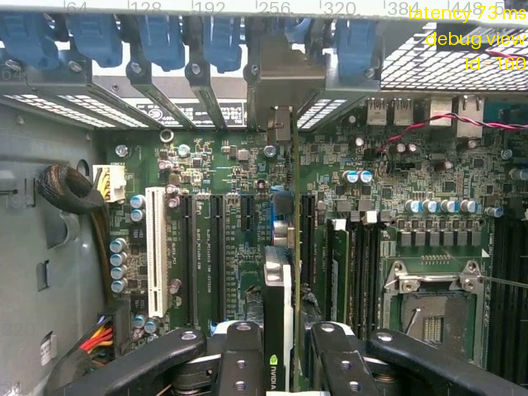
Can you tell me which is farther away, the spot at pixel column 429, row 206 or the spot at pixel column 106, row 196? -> The spot at pixel column 429, row 206.
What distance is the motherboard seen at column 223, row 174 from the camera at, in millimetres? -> Roughly 223 mm.
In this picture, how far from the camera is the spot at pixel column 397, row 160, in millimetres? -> Roughly 227 mm.
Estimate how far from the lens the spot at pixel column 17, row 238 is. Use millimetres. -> Roughly 145 mm.
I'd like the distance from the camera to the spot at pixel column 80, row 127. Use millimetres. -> Roughly 196 mm.
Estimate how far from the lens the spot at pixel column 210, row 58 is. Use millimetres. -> Roughly 103 mm.
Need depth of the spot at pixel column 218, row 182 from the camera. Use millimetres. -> Roughly 224 mm.
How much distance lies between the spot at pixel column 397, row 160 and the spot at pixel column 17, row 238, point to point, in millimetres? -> Roughly 225 mm.
